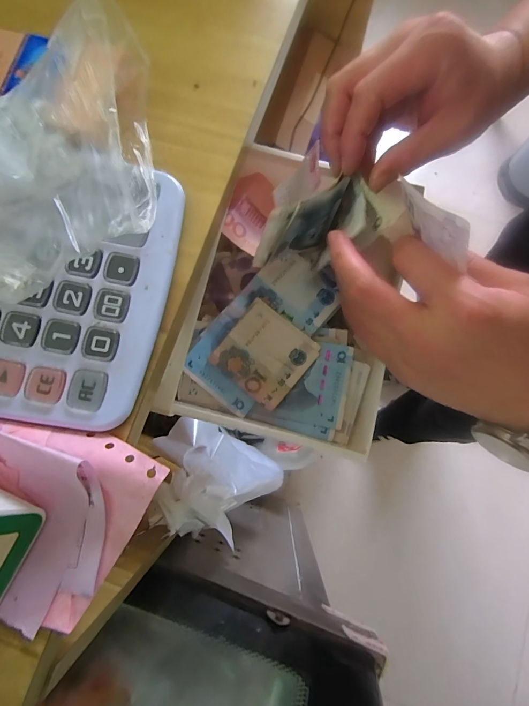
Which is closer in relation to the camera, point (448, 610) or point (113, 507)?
point (113, 507)

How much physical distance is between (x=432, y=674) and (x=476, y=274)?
1.448 m

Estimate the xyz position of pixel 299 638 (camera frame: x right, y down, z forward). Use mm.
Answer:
(37, 297, 357)

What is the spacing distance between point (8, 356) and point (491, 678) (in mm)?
1598

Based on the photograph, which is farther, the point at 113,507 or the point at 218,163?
the point at 218,163

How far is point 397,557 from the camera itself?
4.560 feet

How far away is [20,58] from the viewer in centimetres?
18.7

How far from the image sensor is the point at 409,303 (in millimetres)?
199

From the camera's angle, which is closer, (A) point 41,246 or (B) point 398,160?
(A) point 41,246

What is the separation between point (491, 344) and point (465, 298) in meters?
0.029

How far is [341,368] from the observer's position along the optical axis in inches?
11.25

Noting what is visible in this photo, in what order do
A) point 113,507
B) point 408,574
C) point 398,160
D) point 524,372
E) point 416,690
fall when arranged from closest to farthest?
1. point 113,507
2. point 524,372
3. point 398,160
4. point 416,690
5. point 408,574

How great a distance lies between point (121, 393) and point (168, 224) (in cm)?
9.2

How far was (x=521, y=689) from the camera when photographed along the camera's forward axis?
1.044m

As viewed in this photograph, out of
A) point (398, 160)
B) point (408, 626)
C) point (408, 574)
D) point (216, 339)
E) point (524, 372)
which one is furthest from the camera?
point (408, 574)

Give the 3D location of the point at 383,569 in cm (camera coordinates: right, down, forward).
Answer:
(46.9, 85.3, 135.1)

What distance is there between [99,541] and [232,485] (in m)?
0.276

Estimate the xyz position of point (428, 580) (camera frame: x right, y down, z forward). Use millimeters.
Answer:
(634, 880, 1325)

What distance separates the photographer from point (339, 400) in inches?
11.12

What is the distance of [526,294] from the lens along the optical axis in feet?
0.610

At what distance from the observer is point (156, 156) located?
206 millimetres

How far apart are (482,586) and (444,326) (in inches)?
63.22

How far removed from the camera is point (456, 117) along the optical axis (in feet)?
0.721
